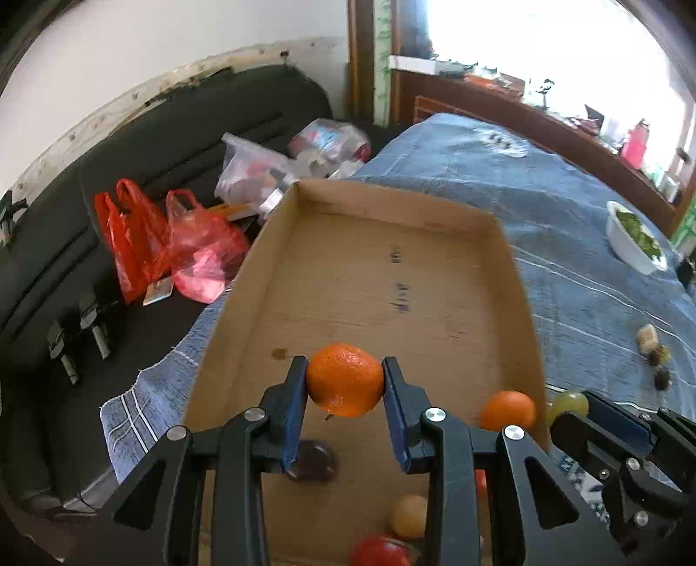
The camera sees the spot at (332, 103) at a depth of 1.139m.
Measured in 3D, the distance from the spot at (490, 274) to the spot at (172, 268) is 0.674m.
The camera sees the spot at (373, 312) at a depth of 0.194m.
The distance from the camera to the spot at (172, 268) is 0.578m.
In this image, the depth of the spot at (436, 394) is roughly 0.159m.
The spot at (476, 191) lies at roughly 0.280m from the camera.
The depth of the spot at (134, 271) is 0.609m.
Taking depth into account, the spot at (134, 271) and the spot at (476, 191) are 0.844m apart.
